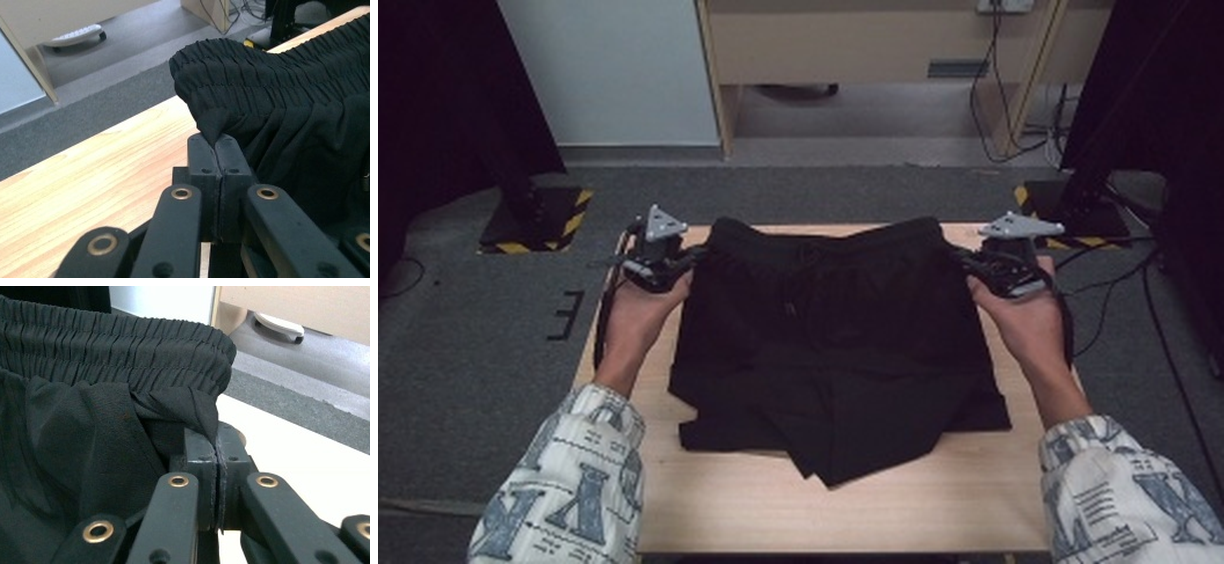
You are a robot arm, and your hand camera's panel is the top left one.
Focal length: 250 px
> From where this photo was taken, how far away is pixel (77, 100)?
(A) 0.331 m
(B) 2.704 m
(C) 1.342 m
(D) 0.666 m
(C)
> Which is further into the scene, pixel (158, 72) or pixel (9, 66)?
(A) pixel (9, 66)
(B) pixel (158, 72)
(B)
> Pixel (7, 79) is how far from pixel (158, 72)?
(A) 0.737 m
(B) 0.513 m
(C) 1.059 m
(A)
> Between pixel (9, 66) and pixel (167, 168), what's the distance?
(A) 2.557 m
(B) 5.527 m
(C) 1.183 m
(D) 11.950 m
(C)
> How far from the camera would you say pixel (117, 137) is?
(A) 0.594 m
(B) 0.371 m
(B)
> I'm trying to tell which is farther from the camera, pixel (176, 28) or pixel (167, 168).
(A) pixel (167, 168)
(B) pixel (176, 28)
(B)
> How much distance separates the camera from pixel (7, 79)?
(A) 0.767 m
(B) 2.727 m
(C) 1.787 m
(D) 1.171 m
(D)
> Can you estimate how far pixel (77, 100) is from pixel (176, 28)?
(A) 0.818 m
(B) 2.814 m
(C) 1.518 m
(A)
